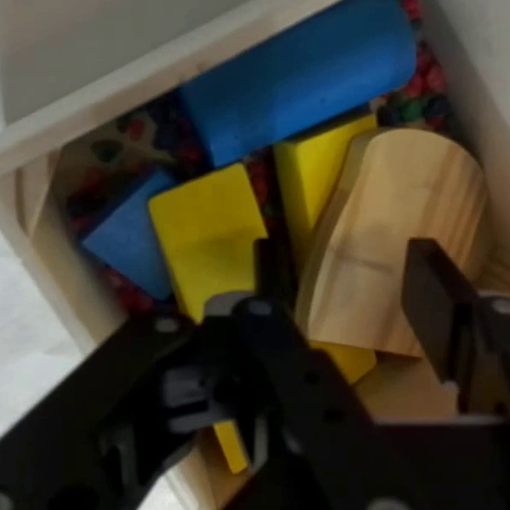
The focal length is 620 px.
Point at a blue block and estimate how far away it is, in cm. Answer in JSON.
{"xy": [337, 60], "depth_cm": 16.2}
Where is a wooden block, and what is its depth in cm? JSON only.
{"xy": [409, 194], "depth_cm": 18.5}
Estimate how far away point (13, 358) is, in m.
0.20
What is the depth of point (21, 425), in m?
0.09
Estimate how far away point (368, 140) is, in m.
0.17
